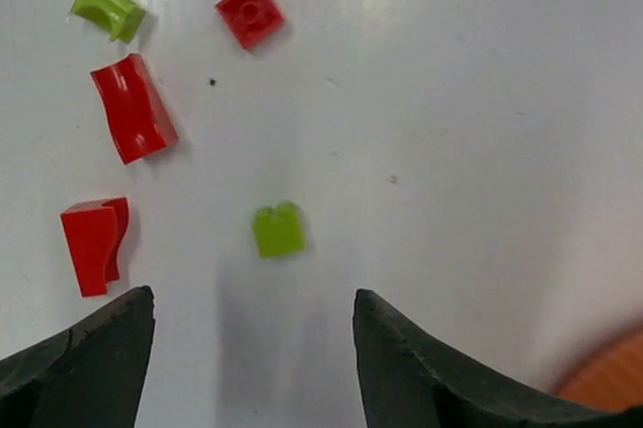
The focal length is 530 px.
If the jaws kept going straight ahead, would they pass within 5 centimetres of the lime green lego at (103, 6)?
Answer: No.
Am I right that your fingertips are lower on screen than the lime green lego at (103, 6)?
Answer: Yes.
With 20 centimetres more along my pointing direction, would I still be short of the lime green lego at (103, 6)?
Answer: No.
